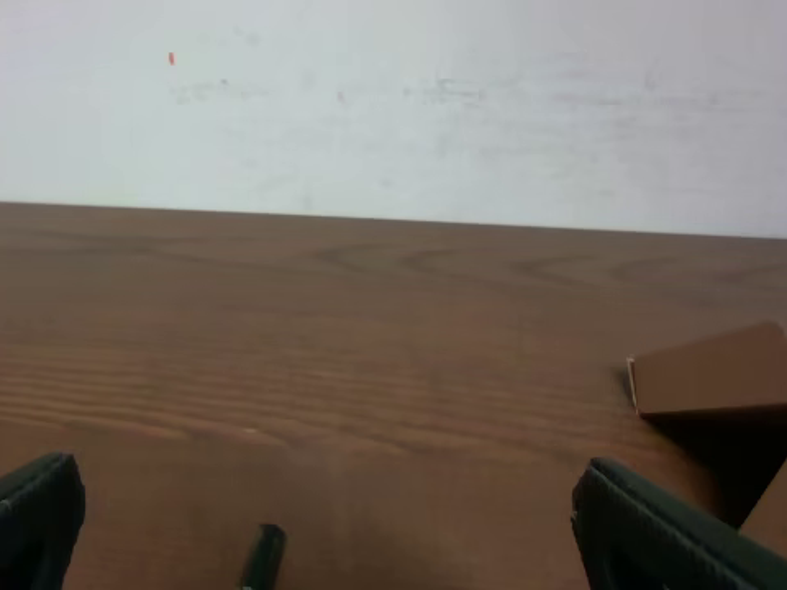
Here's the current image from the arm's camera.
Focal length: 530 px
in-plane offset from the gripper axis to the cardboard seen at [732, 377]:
21 centimeters right, 9 centimeters down
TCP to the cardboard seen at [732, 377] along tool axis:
16 centimeters
